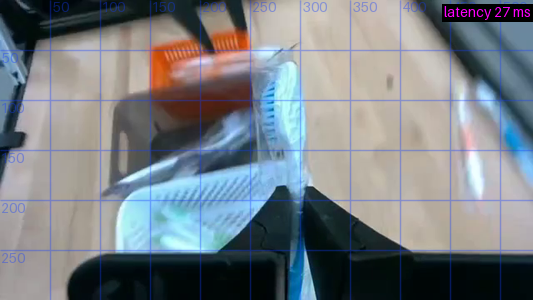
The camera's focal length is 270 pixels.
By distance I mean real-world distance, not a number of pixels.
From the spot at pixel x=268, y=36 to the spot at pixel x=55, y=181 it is 405 mm.
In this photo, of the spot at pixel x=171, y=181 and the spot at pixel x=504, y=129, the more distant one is the spot at pixel x=504, y=129.
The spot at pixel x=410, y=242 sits 312 mm from the camera.
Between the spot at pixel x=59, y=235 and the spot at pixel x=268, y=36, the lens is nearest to the spot at pixel x=59, y=235.
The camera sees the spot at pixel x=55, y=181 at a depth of 380 mm.
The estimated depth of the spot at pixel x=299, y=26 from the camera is 487 mm.
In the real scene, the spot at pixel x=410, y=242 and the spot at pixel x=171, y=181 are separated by 278 mm, point to point.
